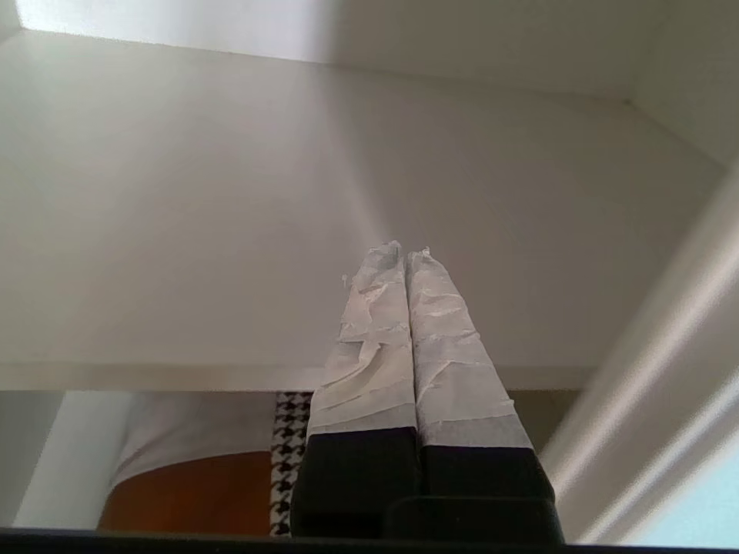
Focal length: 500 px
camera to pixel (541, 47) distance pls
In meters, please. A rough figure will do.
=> 0.69 m, roughly.
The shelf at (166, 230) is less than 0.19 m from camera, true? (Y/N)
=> N
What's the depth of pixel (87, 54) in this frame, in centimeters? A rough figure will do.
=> About 57 cm from the camera.
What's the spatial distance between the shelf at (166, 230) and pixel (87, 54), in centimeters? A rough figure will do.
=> About 39 cm apart.
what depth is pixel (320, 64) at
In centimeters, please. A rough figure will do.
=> Roughly 66 cm from the viewpoint.
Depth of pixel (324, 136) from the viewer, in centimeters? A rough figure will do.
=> Its depth is about 48 cm.
